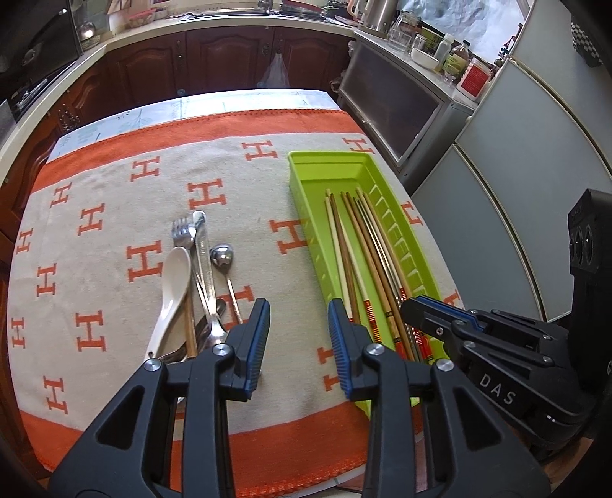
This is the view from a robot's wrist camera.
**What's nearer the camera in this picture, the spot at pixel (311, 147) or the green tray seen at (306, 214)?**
the green tray seen at (306, 214)

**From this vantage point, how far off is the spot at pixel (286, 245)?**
26.1 centimetres

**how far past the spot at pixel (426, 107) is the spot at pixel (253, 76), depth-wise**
28.3 centimetres

